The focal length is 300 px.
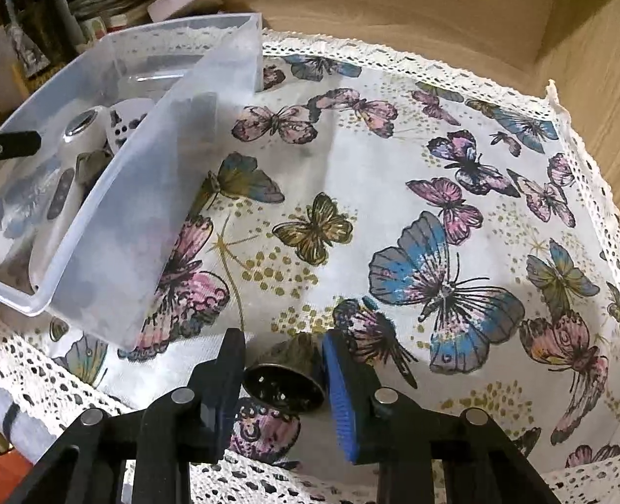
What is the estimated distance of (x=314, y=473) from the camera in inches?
3.87

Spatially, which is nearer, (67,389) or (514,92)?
(67,389)

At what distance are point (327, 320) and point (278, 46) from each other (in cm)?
29.9

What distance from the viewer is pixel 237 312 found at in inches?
5.36

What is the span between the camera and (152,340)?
126 mm

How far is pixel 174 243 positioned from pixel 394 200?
13.2cm

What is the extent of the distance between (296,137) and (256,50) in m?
0.092

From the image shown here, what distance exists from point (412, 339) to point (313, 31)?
0.388 m

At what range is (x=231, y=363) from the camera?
0.089 meters

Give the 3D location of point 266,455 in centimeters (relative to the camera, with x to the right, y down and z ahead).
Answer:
(-1.6, 8.2, 10.2)

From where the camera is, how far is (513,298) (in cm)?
14.8

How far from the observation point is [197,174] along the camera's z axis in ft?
0.554

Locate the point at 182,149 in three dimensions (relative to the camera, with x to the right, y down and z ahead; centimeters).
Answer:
(-6.5, -5.4, 14.2)

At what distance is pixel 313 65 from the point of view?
271mm

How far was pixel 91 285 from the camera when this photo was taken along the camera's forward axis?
0.290ft

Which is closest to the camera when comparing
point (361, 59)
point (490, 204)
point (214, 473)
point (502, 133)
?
point (214, 473)

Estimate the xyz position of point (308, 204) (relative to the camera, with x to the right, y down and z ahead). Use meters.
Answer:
(-0.001, -0.028, 0.176)

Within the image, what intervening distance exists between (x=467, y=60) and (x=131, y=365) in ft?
1.546

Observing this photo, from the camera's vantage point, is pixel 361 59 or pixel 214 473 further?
pixel 361 59

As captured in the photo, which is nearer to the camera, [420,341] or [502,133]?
[420,341]

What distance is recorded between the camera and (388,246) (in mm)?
164

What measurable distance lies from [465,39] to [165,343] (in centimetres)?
45.0

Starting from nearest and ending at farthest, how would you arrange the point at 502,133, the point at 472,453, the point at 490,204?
1. the point at 472,453
2. the point at 490,204
3. the point at 502,133
